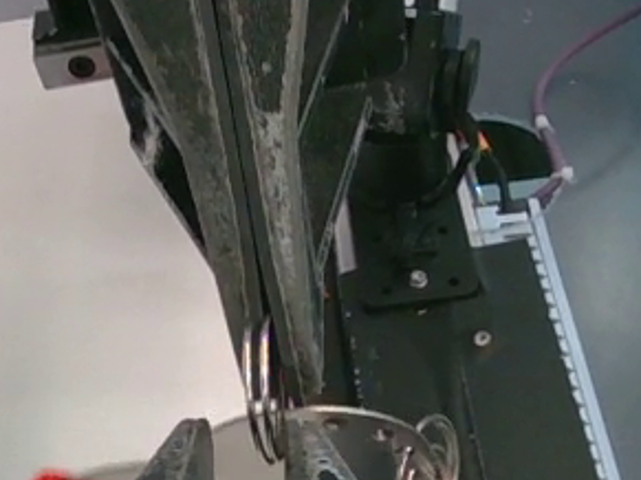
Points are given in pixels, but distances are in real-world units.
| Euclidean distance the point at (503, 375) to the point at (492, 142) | 180 millimetres. |
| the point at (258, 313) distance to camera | 147 millimetres. |
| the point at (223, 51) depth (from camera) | 147 millimetres. |
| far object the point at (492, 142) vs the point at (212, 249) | The point at (492, 142). |
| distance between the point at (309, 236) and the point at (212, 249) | 18 millimetres. |
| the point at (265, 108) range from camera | 146 millimetres. |
